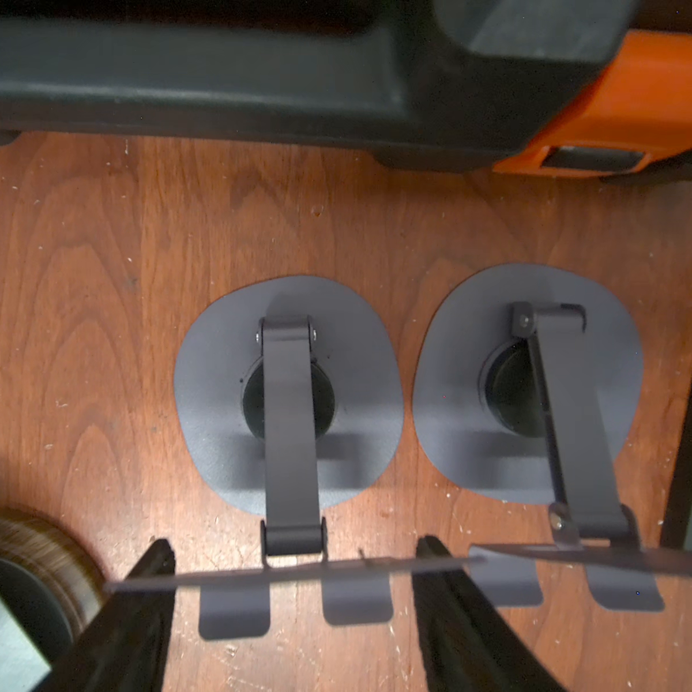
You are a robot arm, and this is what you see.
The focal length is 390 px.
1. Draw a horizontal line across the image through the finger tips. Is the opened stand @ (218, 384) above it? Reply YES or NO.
YES
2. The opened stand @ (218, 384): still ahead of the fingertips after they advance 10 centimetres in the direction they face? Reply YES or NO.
NO
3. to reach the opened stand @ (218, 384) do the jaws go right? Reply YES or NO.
NO
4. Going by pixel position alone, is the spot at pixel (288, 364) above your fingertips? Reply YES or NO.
YES
